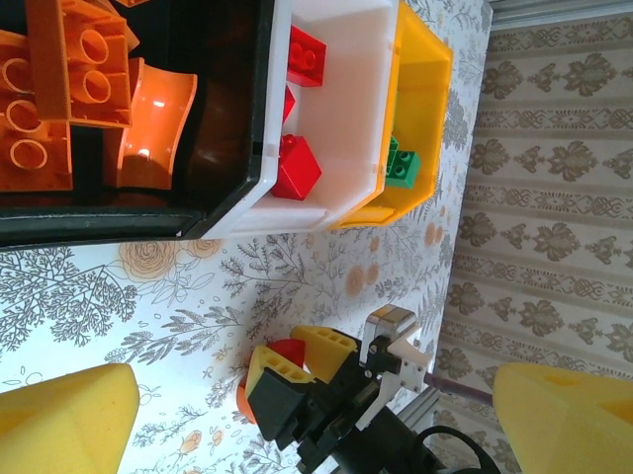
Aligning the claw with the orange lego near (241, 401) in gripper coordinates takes 2.7 inches left and 7.8 inches down.
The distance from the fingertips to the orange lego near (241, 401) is 10.5 inches.
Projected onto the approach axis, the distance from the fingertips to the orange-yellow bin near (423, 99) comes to 13.3 inches.
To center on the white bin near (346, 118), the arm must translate right.
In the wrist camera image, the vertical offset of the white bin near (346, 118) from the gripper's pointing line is 0.9 inches up.
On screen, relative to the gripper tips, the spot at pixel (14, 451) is lower.
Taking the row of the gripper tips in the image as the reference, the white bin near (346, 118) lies above it.
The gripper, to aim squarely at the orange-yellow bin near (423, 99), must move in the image up.
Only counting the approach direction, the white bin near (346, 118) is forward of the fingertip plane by 9.6 inches.
